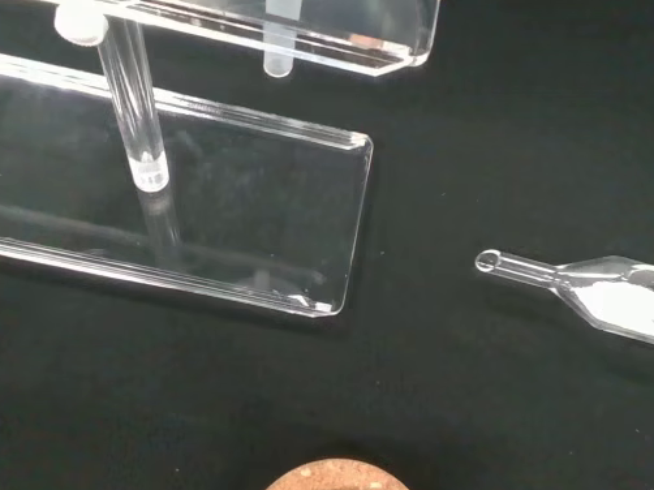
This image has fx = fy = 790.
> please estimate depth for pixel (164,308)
35.7 cm
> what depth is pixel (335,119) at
40.3 cm
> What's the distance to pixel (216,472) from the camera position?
33.3 cm
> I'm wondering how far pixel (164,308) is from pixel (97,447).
6.4 cm
